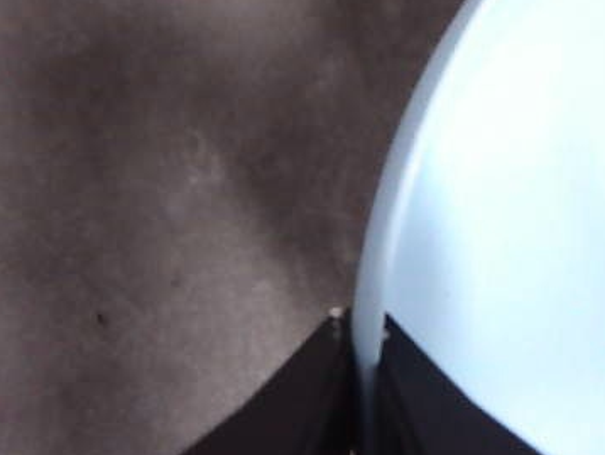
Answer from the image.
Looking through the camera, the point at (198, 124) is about 30.7 cm away.
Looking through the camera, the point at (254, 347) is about 29.4 cm away.
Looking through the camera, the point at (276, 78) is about 31.3 cm away.
